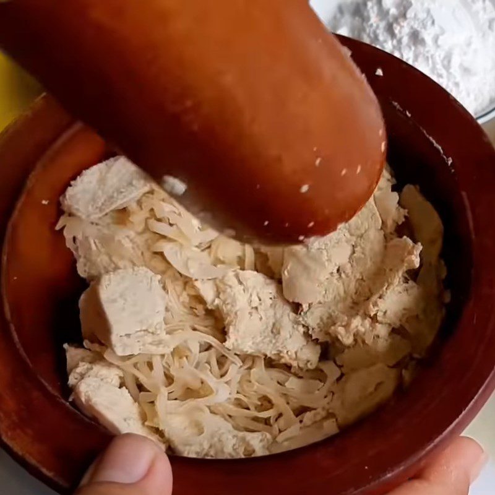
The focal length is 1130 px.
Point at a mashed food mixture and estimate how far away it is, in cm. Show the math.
Pixel: (244, 317)
Endpoints: (83, 314), (442, 317)
Span in pixels = sqrt((442 - 83)**2 + (317 - 314)**2) = 359 px
Actual span ~ 9.9 cm
Distance = focal length * actual span / span in pixels = 1130 * 9.9 / 359 = 31.2 cm
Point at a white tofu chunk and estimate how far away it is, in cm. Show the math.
Pixel: (259, 318)
Endpoints: (196, 281), (315, 365)
Span in pixels = sqrt((315 - 196)**2 + (365 - 281)**2) = 146 px
Actual span ~ 4.0 cm
Distance = focal length * actual span / span in pixels = 1130 * 4.0 / 146 = 31.0 cm
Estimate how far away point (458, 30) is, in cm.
40.1
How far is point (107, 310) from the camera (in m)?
0.30
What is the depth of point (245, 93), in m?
0.21
